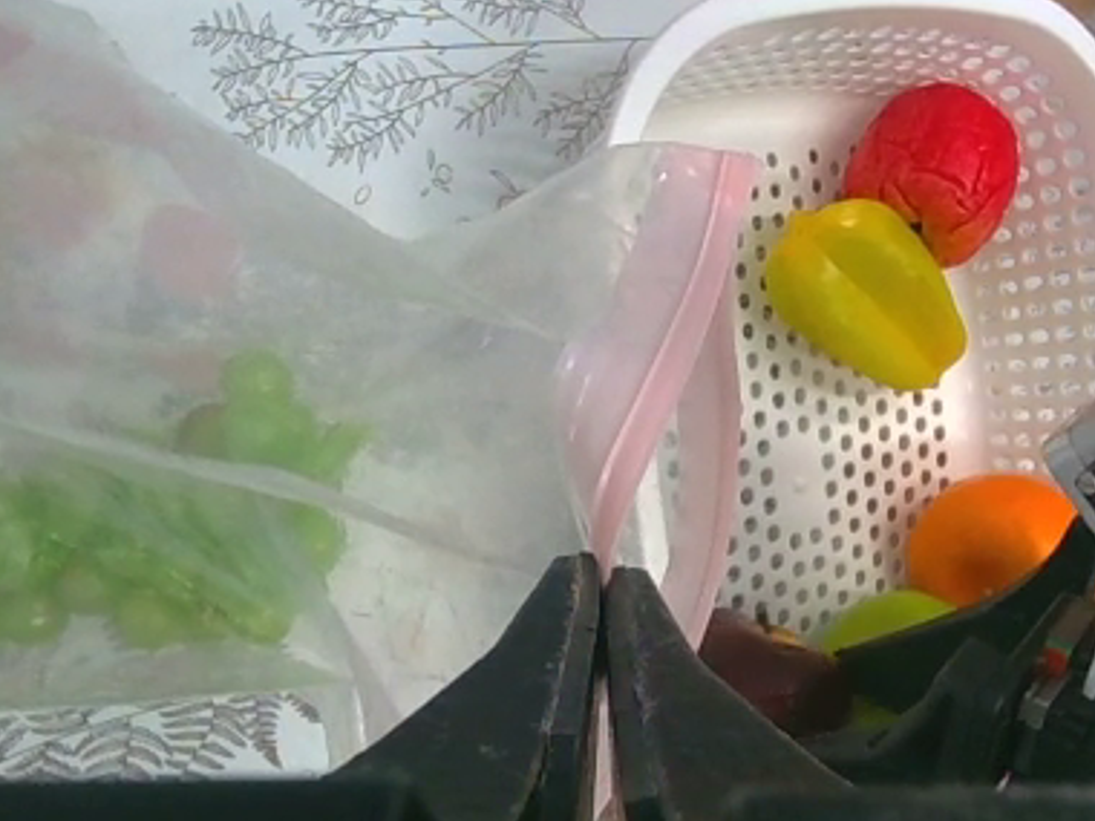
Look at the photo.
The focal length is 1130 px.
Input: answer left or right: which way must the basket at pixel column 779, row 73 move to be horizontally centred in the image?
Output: left
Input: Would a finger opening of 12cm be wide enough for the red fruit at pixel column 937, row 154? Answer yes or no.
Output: Yes.
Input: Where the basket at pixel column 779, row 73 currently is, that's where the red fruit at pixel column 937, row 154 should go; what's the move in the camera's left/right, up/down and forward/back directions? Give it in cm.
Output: left: 5.8, up: 3.0, forward: 0.1
